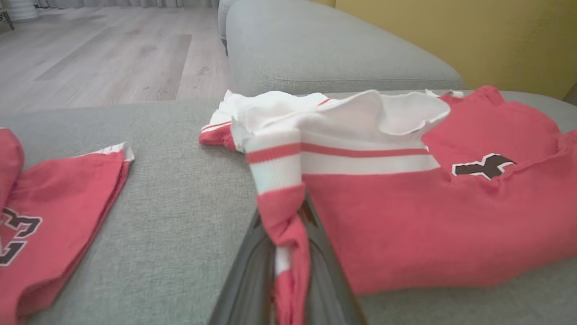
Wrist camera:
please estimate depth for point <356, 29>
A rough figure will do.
About 76 centimetres.
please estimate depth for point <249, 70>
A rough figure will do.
About 57 centimetres.
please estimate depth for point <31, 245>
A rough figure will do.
About 13 centimetres.
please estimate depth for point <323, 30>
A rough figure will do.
About 69 centimetres.
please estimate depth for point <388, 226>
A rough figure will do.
About 12 centimetres.
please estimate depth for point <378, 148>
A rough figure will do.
About 13 centimetres.
